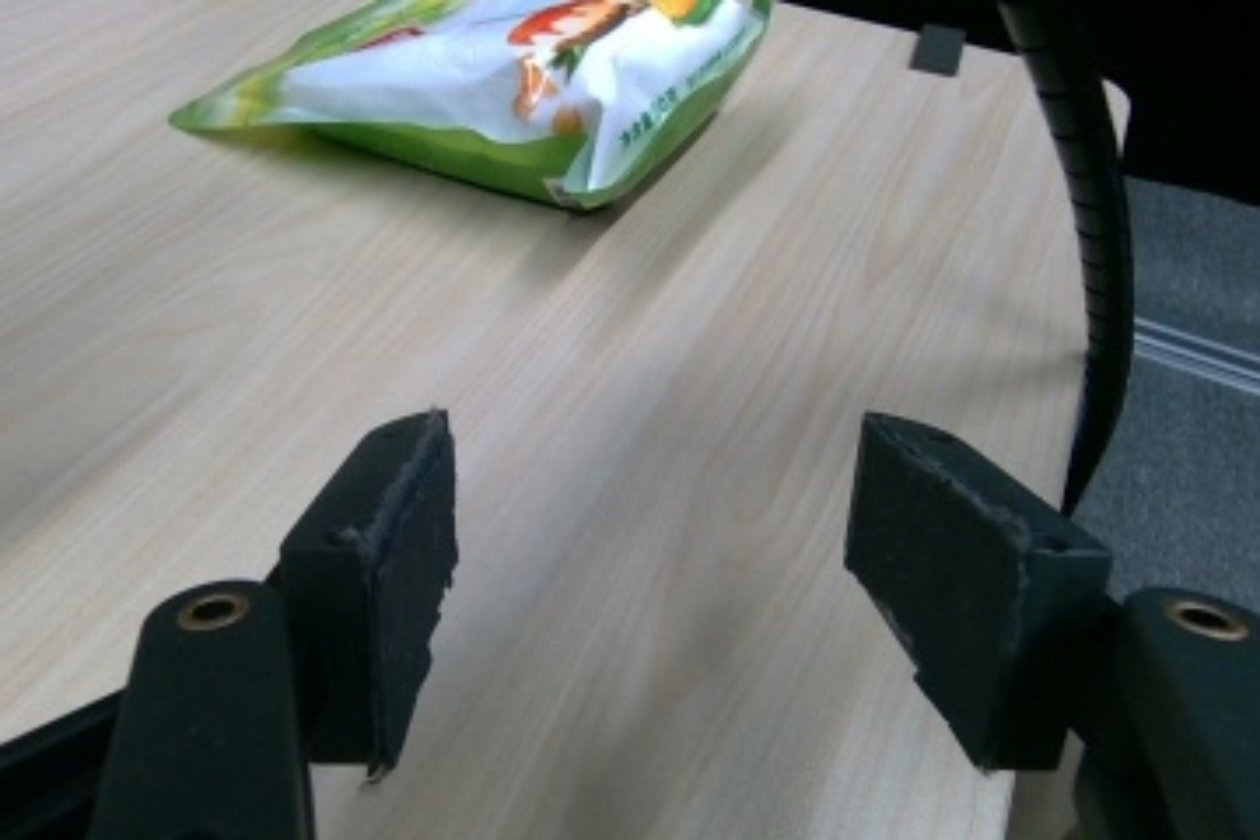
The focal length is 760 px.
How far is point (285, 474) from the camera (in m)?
0.198
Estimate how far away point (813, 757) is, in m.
0.156
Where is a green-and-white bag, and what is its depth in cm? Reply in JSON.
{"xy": [512, 68], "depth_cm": 24.0}
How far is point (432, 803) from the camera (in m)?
0.149
